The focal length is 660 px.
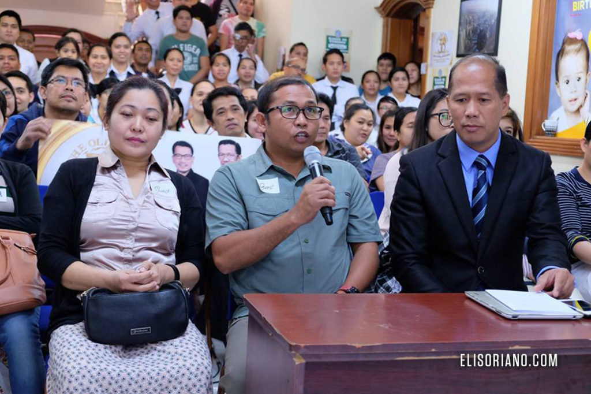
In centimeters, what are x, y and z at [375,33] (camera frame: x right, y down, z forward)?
(108, -220, 891)

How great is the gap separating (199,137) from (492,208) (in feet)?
6.13

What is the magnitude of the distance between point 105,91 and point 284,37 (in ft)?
14.6

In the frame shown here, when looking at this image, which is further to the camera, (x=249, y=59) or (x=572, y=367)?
(x=249, y=59)

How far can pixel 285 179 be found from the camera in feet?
7.87

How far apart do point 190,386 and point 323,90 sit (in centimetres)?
614

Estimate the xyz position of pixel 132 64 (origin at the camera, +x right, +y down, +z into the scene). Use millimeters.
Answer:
(-1737, -1411, 7031)

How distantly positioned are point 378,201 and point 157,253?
142 cm

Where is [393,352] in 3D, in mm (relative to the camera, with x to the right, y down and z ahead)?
(213, 335, 1427)

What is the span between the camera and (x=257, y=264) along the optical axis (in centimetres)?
230

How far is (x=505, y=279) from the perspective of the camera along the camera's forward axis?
7.38 feet

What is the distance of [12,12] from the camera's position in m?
6.52

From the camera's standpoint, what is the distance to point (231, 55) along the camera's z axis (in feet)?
26.7

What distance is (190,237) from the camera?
2344 mm

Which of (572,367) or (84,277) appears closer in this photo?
(572,367)

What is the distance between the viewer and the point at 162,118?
7.74 ft

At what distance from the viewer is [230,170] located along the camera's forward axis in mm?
2385

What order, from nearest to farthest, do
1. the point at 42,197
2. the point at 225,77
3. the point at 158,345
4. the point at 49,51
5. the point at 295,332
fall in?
the point at 295,332 → the point at 158,345 → the point at 42,197 → the point at 225,77 → the point at 49,51

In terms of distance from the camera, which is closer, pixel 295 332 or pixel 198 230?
pixel 295 332

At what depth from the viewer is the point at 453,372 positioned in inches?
58.1

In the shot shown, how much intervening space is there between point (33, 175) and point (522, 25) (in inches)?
203

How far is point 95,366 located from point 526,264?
2212 mm

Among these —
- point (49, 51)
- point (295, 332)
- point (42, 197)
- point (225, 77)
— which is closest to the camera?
point (295, 332)
